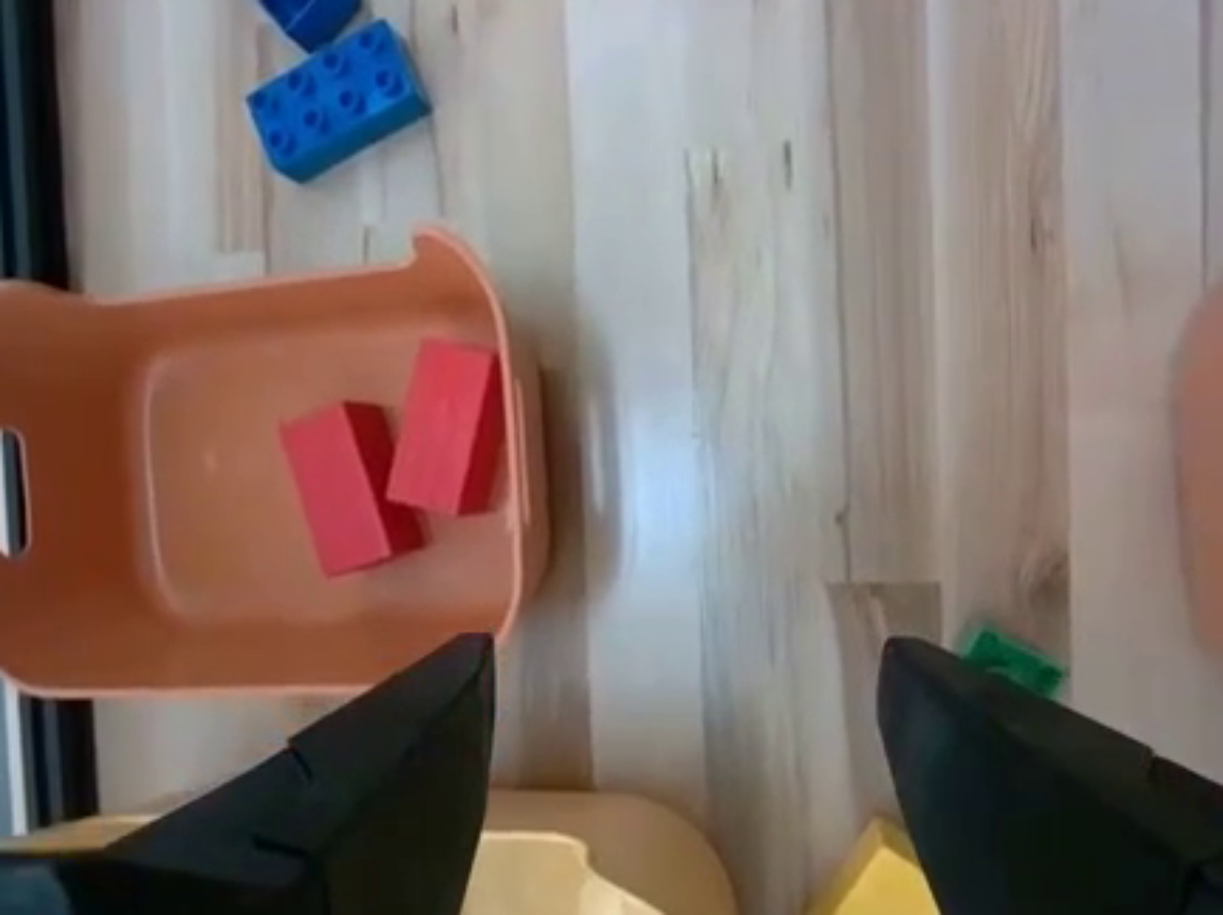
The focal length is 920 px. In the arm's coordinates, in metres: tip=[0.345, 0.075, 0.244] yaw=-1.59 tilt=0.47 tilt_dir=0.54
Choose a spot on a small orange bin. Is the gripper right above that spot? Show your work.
Small orange bin: pixel (235, 464)
Going straight down, the gripper lands at: (810, 597)
Offset right in the picture ≈ -0.230 m
Offset up in the picture ≈ 0.055 m
Picture right, in the arm's axes = (cos(yaw), sin(yaw)) = (cos(-1.59), sin(-1.59)) = (-0.019, -1.000)
Picture up, in the arm's axes = (-sin(yaw), cos(yaw)) = (1.000, -0.019)
Move = offset right * picture right + offset up * picture up = -0.230 * (-0.019, -1.000) + 0.055 * (1.000, -0.019) = (0.059, 0.229) m
Target = tip + move = (0.345, 0.075) + (0.059, 0.229) = (0.404, 0.304) m
Distance to move = sqrt(0.059^2 + 0.229^2) = 0.236 m
Lined up (within 0.02 m)? 0.236 >= 0.02, so no
